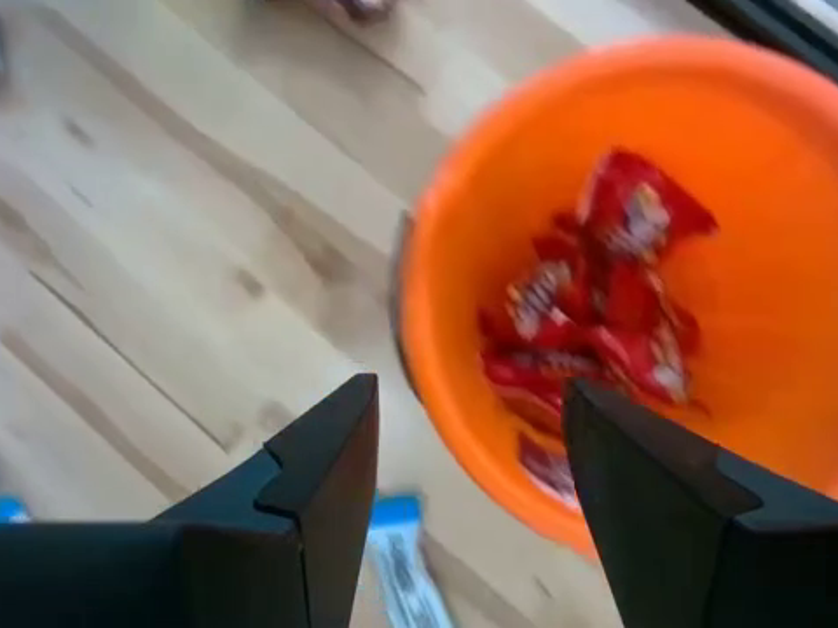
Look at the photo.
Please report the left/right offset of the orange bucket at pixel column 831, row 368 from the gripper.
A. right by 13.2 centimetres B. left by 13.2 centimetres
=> A. right by 13.2 centimetres
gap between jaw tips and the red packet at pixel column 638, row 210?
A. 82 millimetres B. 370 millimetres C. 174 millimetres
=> C. 174 millimetres
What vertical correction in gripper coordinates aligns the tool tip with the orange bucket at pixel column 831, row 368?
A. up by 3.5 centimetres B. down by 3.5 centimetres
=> B. down by 3.5 centimetres
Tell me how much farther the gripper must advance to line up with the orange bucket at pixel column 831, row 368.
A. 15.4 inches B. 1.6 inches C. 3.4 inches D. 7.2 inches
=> C. 3.4 inches
